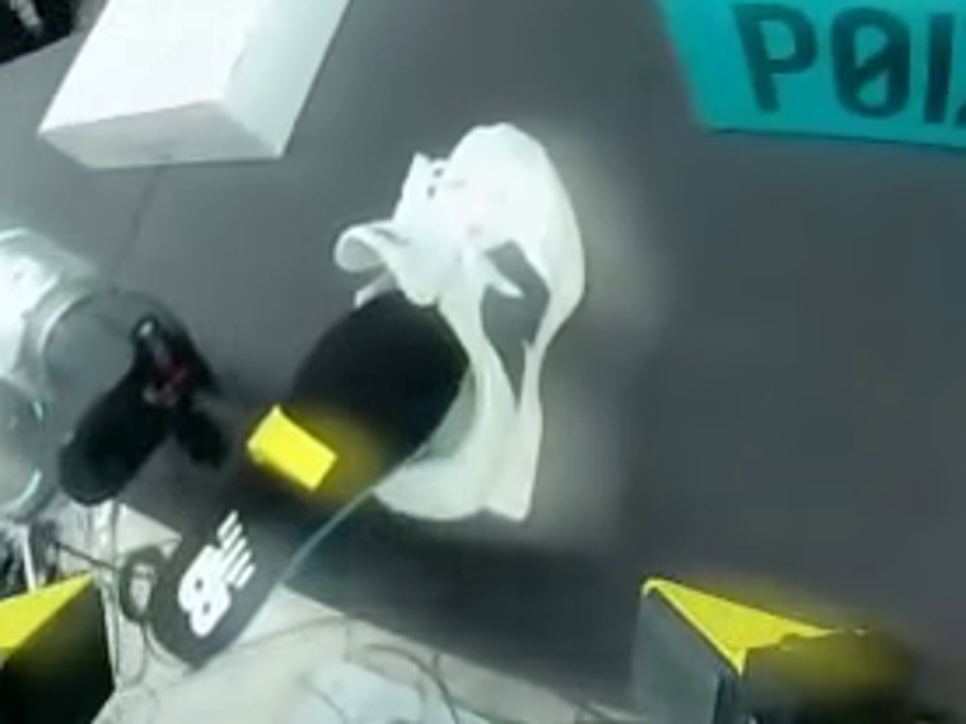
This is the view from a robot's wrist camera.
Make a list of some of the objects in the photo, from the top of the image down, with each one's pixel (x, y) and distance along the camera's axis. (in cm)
- white sneaker: [484, 236]; 46.9 cm
- black shoe insole: [376, 386]; 39.4 cm

